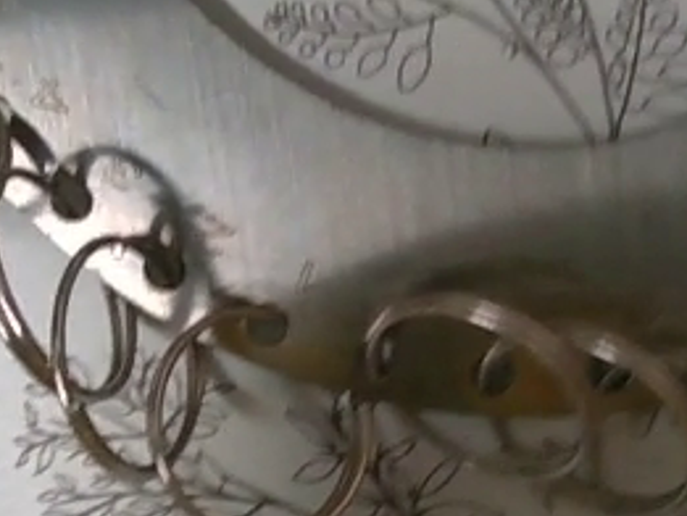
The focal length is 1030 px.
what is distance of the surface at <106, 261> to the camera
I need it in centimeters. 10.4
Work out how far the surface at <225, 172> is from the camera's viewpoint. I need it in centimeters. 10.3
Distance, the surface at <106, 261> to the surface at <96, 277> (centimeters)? 0.2
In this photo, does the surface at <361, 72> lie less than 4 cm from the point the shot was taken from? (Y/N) N
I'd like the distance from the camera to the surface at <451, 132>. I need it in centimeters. 10.0
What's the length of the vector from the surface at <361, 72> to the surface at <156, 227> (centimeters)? 2.6
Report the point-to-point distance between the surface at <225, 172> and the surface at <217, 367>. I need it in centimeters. 2.0
